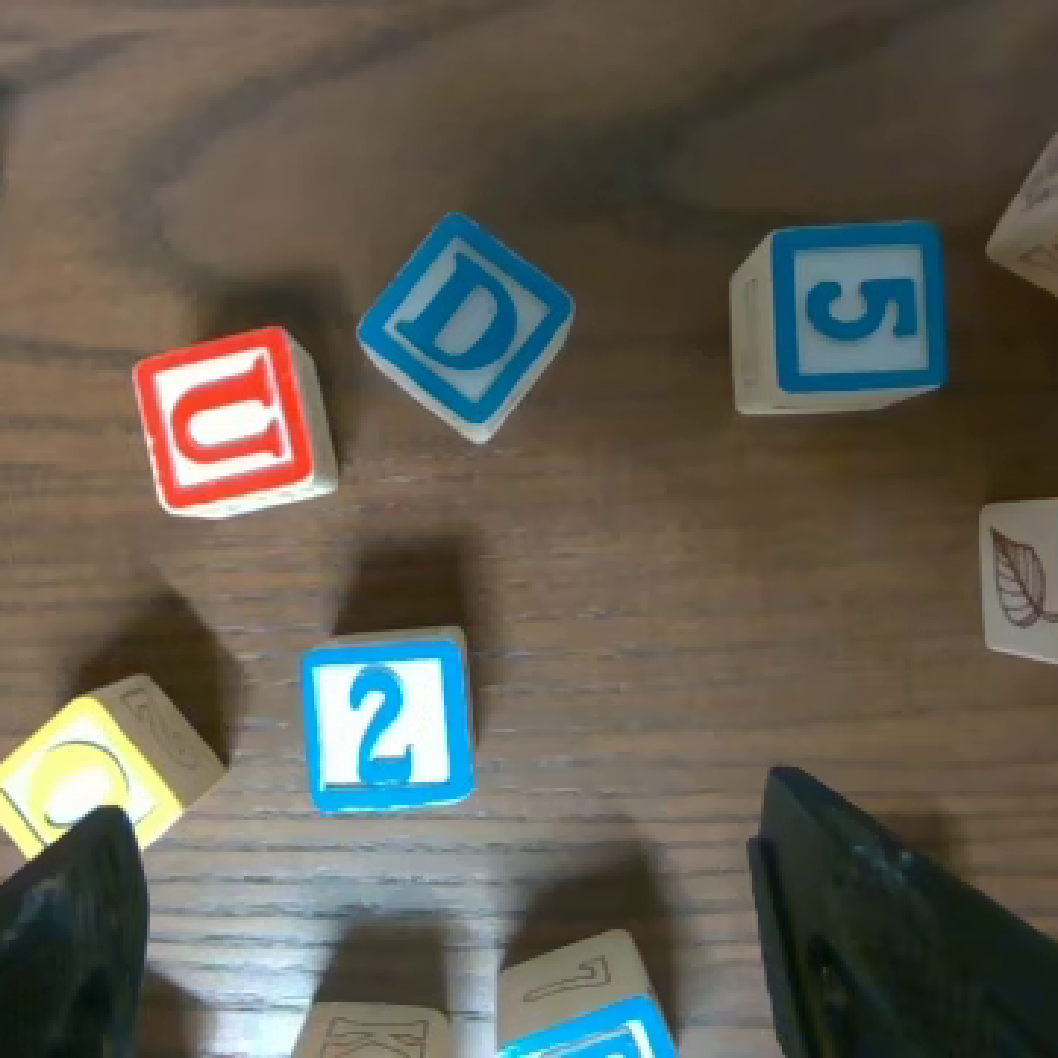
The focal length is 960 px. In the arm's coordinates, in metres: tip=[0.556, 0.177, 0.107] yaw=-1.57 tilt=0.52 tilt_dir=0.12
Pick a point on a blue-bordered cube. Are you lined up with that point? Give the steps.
Blue-bordered cube: at (383, 680)
Where the gripper would land: (454, 755)
Error right in the picture ≈ -0.013 m
Error up in the picture ≈ 0.013 m
Picture right, in the arm's axes = (cos(yaw), sin(yaw)) = (cos(-1.57), sin(-1.57)) = (0.001, -1.000)
Picture up, in the arm's axes = (-sin(yaw), cos(yaw)) = (1.000, 0.001)
Move = error right * picture right + error up * picture up = -0.013 * (0.001, -1.000) + 0.013 * (1.000, 0.001) = (0.013, 0.013) m
New position = tip + move = (0.556, 0.177) + (0.013, 0.013) = (0.569, 0.190) m
Distance to move = sqrt(0.013^2 + 0.013^2) = 0.018 m
Lined up (within 0.02 m)? 0.018 < 0.02, so yes
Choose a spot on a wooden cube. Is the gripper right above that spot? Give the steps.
Wooden cube: at (116, 753)
Where the gripper would land: (454, 755)
Error right in the picture ≈ -0.063 m
Error up in the picture ≈ -0.001 m
Picture right, in the arm's axes = (cos(yaw), sin(yaw)) = (cos(-1.57), sin(-1.57)) = (0.001, -1.000)
Picture up, in the arm's axes = (-sin(yaw), cos(yaw)) = (1.000, 0.001)
Move = error right * picture right + error up * picture up = -0.063 * (0.001, -1.000) + (-0.001) * (1.000, 0.001) = (-0.001, 0.063) m
New position = tip + move = (0.556, 0.177) + (-0.001, 0.063) = (0.555, 0.240) m
Distance to move = sqrt((-0.001)^2 + 0.063^2) = 0.063 m
Lined up (within 0.02 m)? 0.063 >= 0.02, so no
